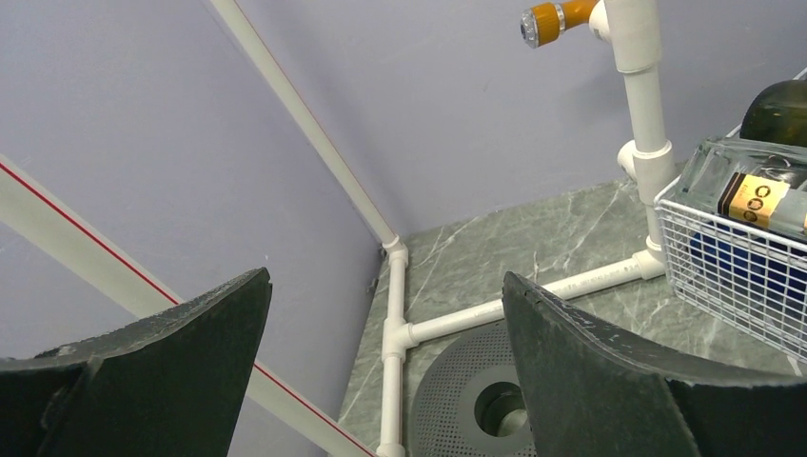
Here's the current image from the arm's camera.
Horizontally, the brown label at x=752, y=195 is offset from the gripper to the right.
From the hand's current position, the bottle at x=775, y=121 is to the right.
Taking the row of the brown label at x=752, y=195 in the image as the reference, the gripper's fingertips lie below it.
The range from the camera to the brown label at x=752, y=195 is 31.4 centimeters.
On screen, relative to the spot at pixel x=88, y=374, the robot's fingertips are higher.
